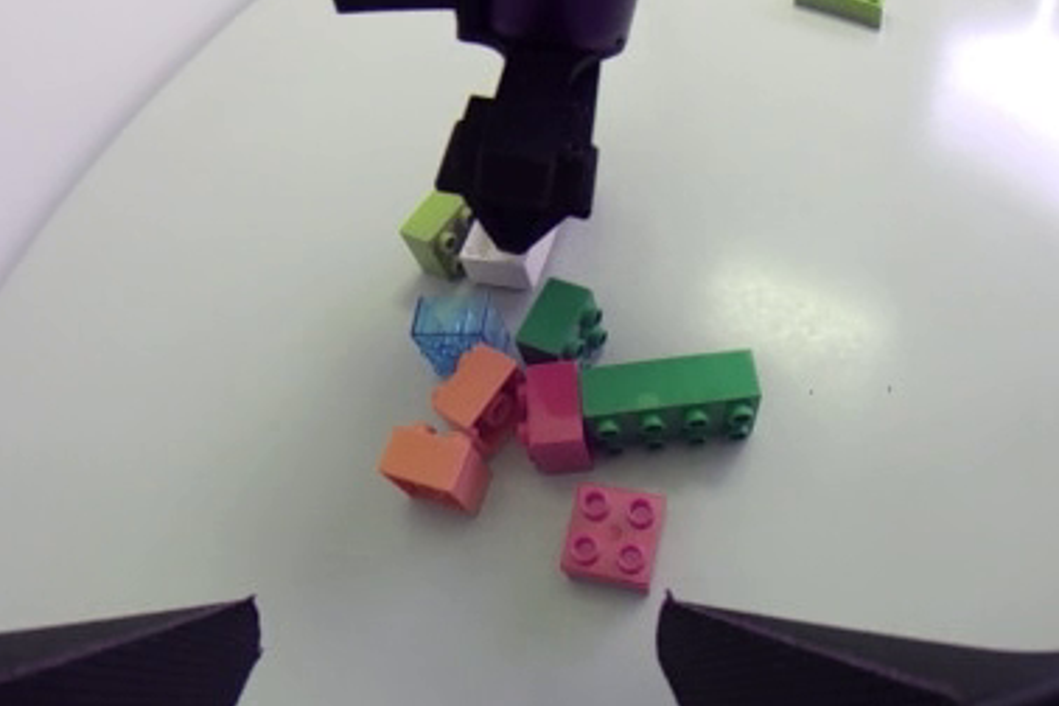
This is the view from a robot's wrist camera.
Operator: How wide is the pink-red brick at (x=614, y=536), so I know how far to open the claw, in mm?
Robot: About 32 mm.
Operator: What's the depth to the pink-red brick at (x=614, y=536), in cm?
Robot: About 20.9 cm.
